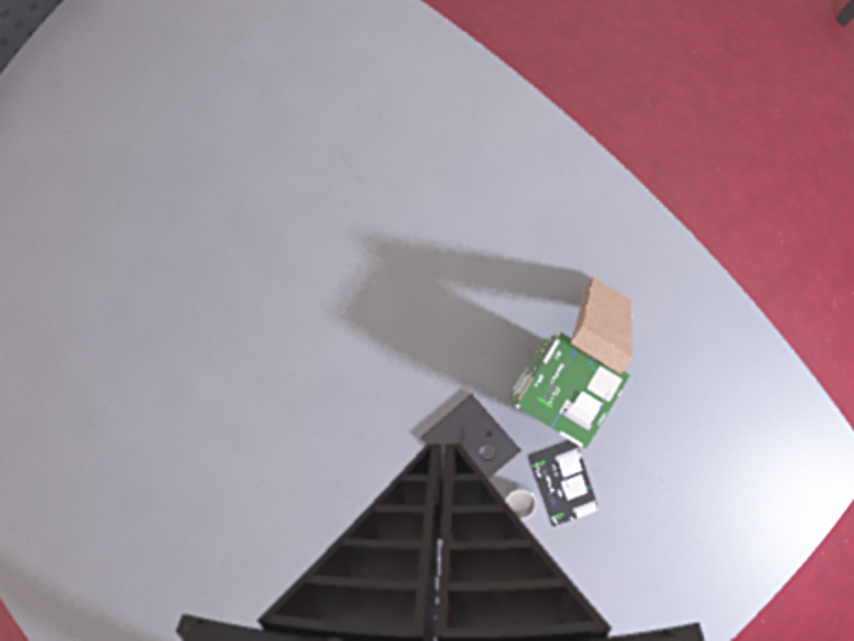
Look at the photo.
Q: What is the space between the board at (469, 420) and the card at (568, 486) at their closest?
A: 0.9 cm
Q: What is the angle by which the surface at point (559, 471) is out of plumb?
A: 90 deg
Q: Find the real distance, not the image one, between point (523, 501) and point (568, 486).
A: 5.0 cm
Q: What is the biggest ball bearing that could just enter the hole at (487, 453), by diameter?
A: 1.7 cm
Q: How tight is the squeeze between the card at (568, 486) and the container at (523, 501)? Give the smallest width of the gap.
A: 0.8 cm
